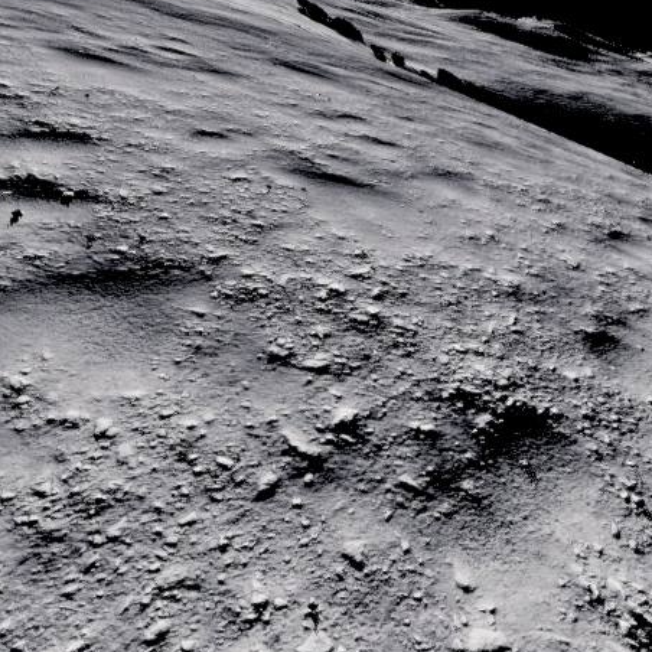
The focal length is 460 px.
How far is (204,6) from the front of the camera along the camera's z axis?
1376 centimetres

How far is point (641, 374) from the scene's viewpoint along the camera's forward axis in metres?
2.87

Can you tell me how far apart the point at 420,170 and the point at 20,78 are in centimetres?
431

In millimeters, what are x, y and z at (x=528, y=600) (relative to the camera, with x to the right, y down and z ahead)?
(721, 957, 1657)

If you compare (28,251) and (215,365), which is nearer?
(215,365)

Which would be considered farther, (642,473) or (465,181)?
(465,181)

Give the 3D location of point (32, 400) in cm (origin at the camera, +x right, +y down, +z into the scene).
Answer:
(-111, 27, 195)

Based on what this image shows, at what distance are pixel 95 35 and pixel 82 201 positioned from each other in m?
5.78

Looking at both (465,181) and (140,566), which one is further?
(465,181)

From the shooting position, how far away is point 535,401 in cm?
247

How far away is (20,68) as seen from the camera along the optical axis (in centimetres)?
511

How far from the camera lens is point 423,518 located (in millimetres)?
1833

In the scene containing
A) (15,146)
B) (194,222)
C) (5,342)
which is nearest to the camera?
(5,342)

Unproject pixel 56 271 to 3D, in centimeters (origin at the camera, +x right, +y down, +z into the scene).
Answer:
(-138, -30, 258)

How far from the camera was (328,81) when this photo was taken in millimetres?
8634

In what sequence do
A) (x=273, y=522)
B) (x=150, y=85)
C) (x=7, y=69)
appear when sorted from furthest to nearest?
(x=150, y=85)
(x=7, y=69)
(x=273, y=522)

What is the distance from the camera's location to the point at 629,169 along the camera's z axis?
10005 mm

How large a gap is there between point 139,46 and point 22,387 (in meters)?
7.23

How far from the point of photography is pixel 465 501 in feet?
6.31

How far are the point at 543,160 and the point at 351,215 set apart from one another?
536 cm

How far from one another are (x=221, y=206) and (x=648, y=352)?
3311mm

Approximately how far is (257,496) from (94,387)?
0.83m

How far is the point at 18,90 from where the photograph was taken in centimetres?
457
